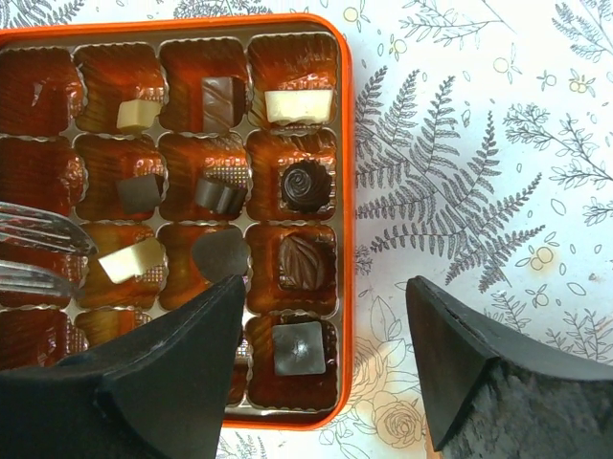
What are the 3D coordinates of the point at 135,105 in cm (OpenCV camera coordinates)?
(-9.2, -6.7, 22.8)

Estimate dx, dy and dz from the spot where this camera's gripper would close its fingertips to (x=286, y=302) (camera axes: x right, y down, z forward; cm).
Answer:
(-1.7, 1.9, 7.3)

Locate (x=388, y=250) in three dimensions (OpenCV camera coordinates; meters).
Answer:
(0.046, 0.012, 0.232)

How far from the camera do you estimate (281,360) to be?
215 millimetres

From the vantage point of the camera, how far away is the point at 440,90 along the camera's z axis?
228mm

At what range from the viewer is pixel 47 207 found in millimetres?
238

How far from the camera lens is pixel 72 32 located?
19.9 cm

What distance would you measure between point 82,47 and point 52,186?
0.082 meters

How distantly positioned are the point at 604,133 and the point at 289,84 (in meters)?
0.172

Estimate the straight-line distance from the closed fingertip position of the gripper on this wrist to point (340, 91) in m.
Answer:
0.087

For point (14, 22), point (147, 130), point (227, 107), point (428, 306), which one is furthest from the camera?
point (14, 22)

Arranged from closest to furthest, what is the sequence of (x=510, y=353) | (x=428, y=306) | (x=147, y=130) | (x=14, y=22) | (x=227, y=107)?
(x=510, y=353) < (x=428, y=306) < (x=147, y=130) < (x=227, y=107) < (x=14, y=22)

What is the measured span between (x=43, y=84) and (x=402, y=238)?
21.6 centimetres

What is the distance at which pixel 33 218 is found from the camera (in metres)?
0.180

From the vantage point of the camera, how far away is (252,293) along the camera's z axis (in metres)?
0.207

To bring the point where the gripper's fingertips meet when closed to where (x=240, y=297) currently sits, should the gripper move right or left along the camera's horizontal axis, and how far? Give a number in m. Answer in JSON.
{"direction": "left", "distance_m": 0.029}

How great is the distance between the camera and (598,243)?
0.214 metres

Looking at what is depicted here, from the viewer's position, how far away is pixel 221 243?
21.3 centimetres

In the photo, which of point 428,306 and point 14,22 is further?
point 14,22

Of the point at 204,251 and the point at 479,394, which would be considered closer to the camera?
the point at 479,394

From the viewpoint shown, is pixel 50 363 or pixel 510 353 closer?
pixel 510 353

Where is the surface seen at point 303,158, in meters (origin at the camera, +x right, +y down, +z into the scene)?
(-0.002, -0.039, 0.228)

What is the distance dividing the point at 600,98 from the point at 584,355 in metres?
0.140

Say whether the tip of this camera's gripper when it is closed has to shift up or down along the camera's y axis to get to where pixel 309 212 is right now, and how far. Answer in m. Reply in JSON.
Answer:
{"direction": "up", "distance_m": 0.029}

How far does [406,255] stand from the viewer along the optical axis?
0.756ft

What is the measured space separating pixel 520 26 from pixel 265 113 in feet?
0.487

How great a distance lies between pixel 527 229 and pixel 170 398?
0.673 ft
